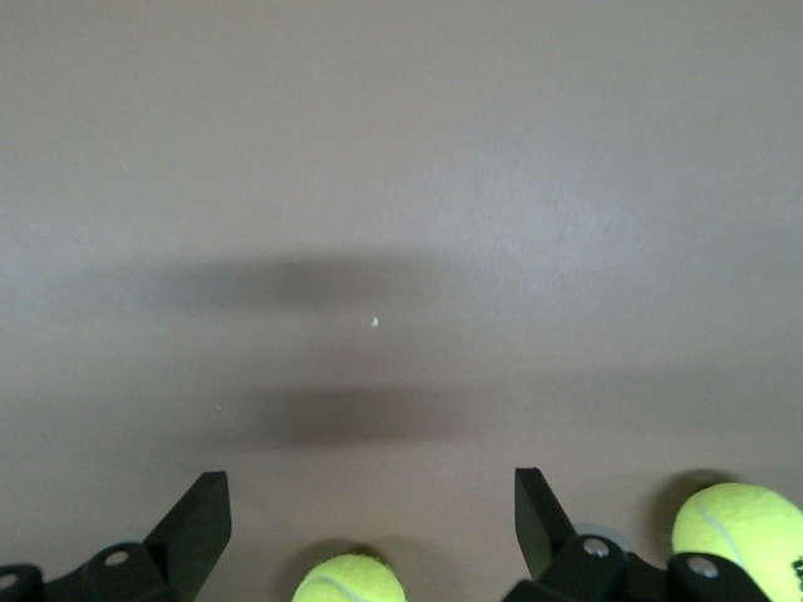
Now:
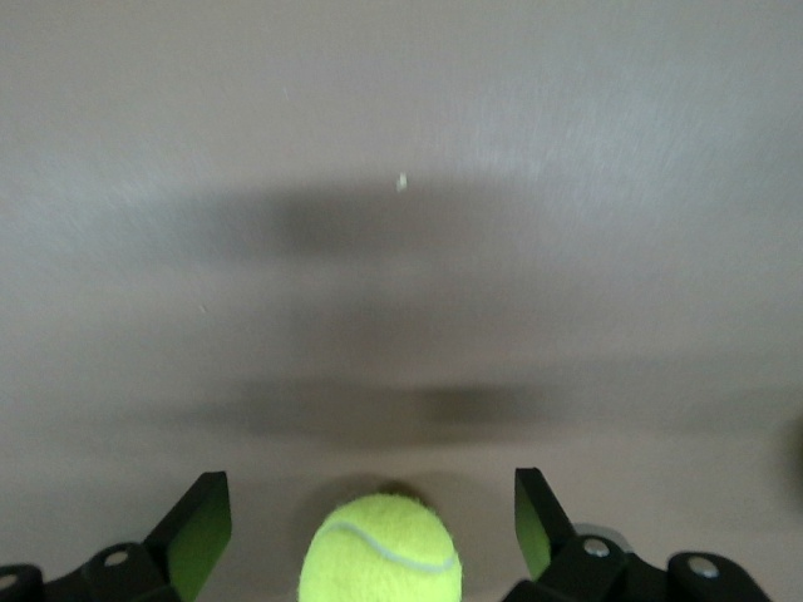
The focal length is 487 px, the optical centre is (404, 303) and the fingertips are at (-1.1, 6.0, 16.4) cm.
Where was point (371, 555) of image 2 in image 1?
[344, 599]
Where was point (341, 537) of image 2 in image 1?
[322, 586]
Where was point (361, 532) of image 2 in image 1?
[337, 582]
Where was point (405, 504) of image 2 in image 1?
[369, 561]
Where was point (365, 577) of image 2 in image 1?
out of view
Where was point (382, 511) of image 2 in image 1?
[352, 566]
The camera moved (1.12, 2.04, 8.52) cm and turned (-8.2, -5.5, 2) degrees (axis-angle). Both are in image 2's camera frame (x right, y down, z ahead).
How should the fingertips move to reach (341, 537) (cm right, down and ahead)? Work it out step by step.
In image 1: (322, 586)
Lens distortion: small
Without the rotation = (322, 586) rotated by (8.2, 5.5, -2) degrees = (381, 499)
Shift in x = 381 - 341 = 40 px
Pixels from centre = 381 - 404 = -23 px
Depth = (focal length × move right - pixels from centre × move ahead) / shift = (487 × 1.12 - (-23) × 8.52) / 40 = (545.44 - (-195.96)) / 40 = 741.4 / 40 = 18.5 cm
Right of the camera = (x - centre x) × depth / focal length = (341 - 404) × 18.5 / 487 = -2.4 cm
Down from the camera = (y - centre y) × depth / focal length = (537 - 303) × 18.5 / 487 = 8.9 cm
From the fingertips = (right, down, depth) - fingertips = (-2.4, 8.9, 18.5) - (-1.1, 6.0, 16.4) = (-1.3, 2.9, 2.1) cm
Between the fingers? no
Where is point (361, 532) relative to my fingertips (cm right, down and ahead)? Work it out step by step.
In image 1: (337, 582)
Lens distortion: small, but the shift is too small to rely on once the turn is undone
Estimated depth ≈ 19.0 cm
Right of the camera = (x - centre x) × depth / focal length = (361 - 404) × 19.0 / 487 = -1.7 cm
Down from the camera = (y - centre y) × depth / focal length = (532 - 303) × 19.0 / 487 = 8.9 cm
From the fingertips = (right, down, depth) - fingertips = (-1.7, 8.9, 19.0) - (-1.1, 6.0, 16.4) = (-0.6, 2.9, 2.6) cm
Between the fingers? no
